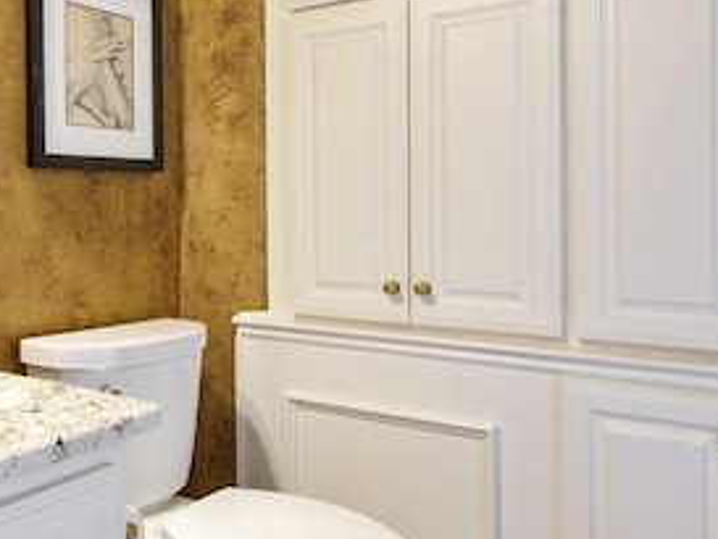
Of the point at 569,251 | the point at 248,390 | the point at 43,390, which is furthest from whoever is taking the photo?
the point at 248,390

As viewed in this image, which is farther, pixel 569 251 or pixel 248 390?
pixel 248 390

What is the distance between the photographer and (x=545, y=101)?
157 cm

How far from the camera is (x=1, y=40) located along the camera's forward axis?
4.64 feet

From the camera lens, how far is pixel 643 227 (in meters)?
1.52

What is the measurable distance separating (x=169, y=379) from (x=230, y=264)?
437 mm

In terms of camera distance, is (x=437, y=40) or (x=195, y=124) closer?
(x=437, y=40)

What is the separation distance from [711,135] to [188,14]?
3.93 ft

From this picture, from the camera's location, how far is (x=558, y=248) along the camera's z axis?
1.58 m

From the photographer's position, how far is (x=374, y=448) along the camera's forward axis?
175 centimetres

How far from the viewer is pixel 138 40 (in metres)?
1.78

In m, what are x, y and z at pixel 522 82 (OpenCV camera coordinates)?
(0.30, -0.36, 1.58)

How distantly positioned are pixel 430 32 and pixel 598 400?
77cm

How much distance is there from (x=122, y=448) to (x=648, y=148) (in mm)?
1047

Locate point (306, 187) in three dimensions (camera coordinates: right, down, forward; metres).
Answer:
(-0.13, -0.19, 1.80)

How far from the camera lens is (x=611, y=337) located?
1559mm

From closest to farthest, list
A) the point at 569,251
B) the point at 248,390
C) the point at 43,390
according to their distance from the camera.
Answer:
the point at 43,390 → the point at 569,251 → the point at 248,390

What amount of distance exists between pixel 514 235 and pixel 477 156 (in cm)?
17

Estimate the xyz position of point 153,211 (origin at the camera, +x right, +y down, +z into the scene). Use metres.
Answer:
(-0.52, -0.15, 1.90)

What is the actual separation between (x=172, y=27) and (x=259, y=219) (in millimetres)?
557

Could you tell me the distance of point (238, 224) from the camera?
193 centimetres

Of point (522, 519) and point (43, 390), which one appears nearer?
point (43, 390)

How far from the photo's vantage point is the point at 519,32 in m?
1.58
